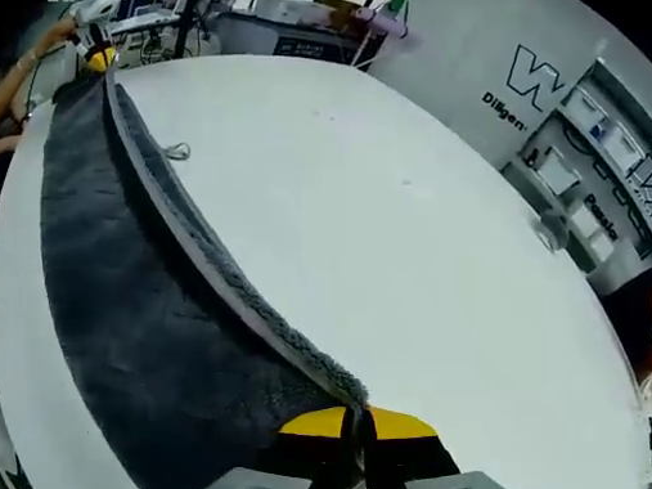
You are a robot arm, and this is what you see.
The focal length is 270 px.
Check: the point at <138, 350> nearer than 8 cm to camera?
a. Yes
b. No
b.
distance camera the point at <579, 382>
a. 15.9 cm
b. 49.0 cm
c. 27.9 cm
c.
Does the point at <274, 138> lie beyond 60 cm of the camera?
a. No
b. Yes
a.
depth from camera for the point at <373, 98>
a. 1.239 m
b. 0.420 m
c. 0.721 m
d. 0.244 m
c.
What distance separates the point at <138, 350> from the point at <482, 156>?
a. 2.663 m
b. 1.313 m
a.
